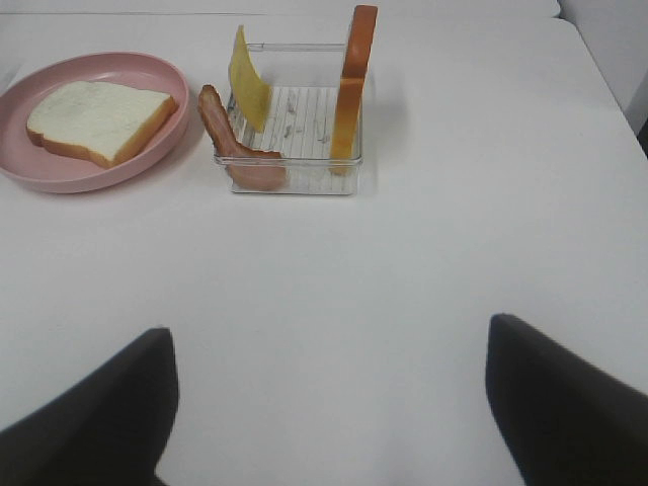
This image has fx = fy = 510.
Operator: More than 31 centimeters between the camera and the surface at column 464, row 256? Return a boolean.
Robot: true
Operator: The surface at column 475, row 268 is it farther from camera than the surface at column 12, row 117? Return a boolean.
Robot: false
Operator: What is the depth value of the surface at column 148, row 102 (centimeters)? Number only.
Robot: 52.6
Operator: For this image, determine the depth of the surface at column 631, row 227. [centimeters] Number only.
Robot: 44.6
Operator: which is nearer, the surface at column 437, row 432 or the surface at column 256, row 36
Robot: surface at column 437, row 432
